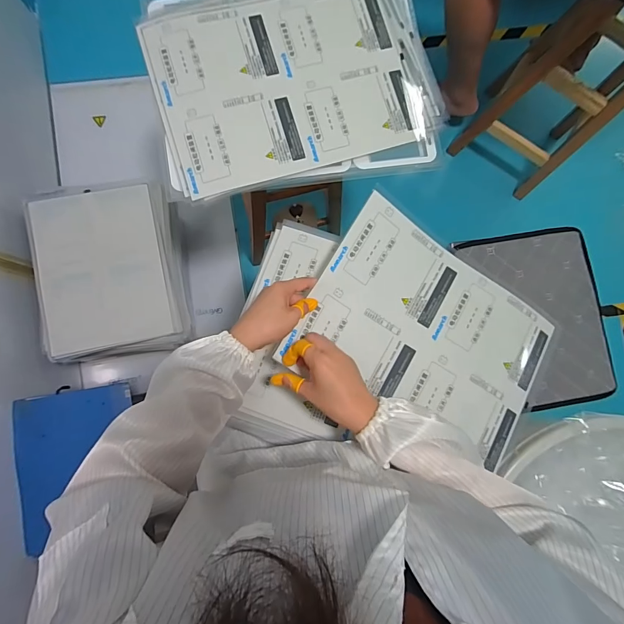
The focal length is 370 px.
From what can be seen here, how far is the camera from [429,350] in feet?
1.78

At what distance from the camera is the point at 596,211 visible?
138.7 centimetres

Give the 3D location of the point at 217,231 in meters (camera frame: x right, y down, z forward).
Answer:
(-0.296, -0.254, 1.151)

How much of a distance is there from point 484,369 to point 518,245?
320mm

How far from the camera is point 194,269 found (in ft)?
3.76

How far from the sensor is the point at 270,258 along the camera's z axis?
56.7 cm

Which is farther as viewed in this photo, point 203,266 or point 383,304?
point 203,266

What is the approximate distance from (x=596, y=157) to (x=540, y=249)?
944 mm

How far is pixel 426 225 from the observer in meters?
1.41

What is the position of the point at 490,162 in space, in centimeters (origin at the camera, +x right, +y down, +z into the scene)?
(62.1, -51.9, 127.3)

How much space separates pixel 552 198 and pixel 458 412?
1264 millimetres

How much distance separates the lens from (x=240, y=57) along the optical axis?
55.8 centimetres

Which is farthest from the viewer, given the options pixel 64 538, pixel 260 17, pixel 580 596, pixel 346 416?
pixel 260 17

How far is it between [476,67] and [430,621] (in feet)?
3.86

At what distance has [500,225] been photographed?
4.546 ft

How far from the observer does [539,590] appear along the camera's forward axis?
238mm

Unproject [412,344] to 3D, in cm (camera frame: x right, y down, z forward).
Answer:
(14.8, 4.8, 53.9)

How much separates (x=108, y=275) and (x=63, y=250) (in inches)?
4.78

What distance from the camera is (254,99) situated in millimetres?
557

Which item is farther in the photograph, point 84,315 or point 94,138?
point 94,138

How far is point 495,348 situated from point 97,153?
135.0cm

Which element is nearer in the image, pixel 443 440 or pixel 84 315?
pixel 443 440

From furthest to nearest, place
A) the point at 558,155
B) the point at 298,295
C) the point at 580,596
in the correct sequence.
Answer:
the point at 558,155 > the point at 298,295 > the point at 580,596
